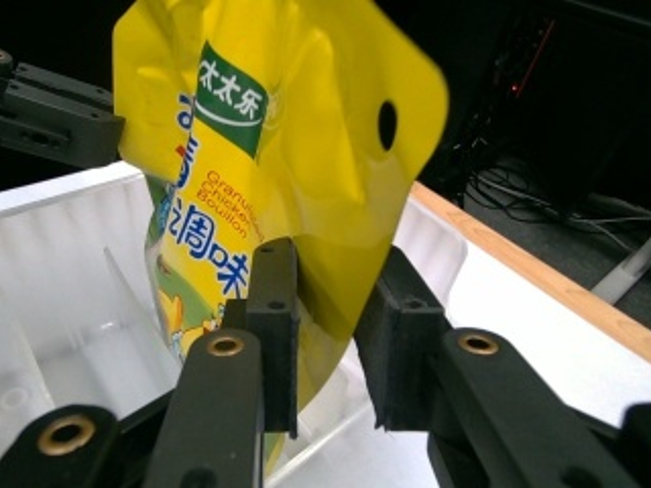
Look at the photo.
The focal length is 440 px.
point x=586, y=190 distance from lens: 57.9 inches
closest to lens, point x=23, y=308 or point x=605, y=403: Point x=23, y=308
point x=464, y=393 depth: 2.5 inches
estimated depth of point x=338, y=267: 3.3 inches
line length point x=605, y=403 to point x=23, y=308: 13.2 inches
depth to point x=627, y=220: 66.6 inches
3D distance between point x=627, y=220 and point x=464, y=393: 76.8 inches
